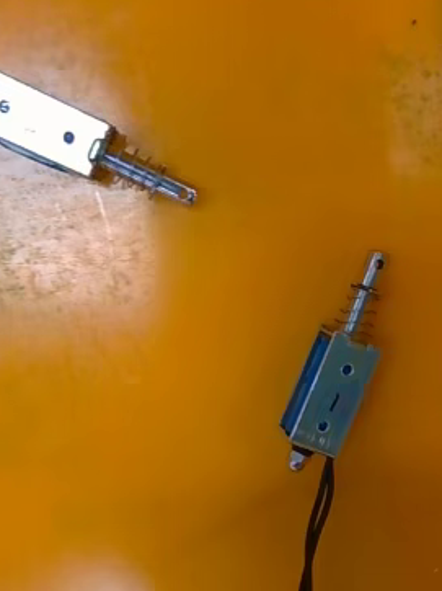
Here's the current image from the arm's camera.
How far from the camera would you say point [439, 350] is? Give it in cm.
17.5 centimeters.
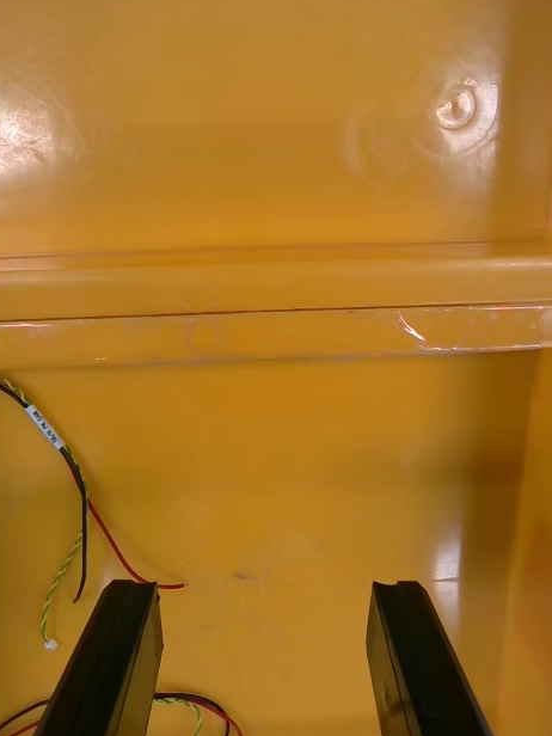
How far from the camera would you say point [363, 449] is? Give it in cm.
23.3 centimeters.
